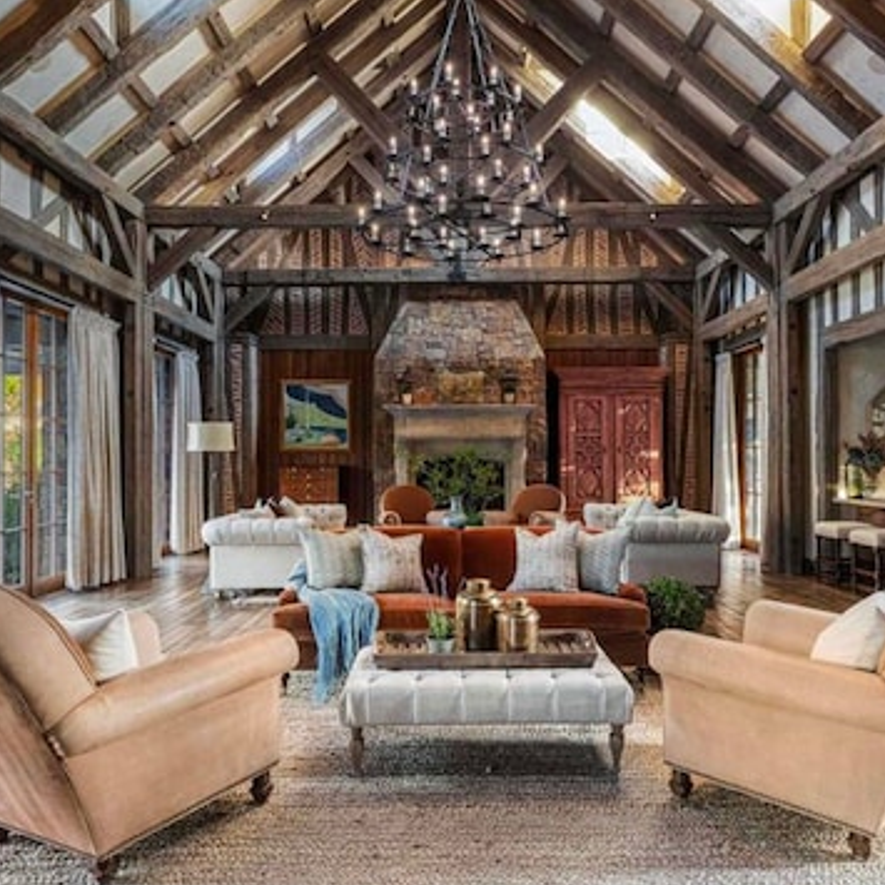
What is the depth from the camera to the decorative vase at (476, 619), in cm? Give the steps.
Edges: (478, 578), (474, 652)
True size across the line of sight ≈ 31.2 cm
Size in the image = √((478 − 474)² + (652 − 578)²) = 74 px
Focal length ≈ 800 px
Distance = focal length × true size ÷ size in the image = 800 × 31.2 ÷ 74 = 337.3 cm
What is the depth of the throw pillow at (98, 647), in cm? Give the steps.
Edges: (96, 614), (110, 678)
True size across the line of sight ≈ 20.6 cm
Size in the image = √((110 − 96)² + (678 − 614)²) = 66 px
Distance = focal length × true size ÷ size in the image = 800 × 20.6 ÷ 66 = 249.7 cm
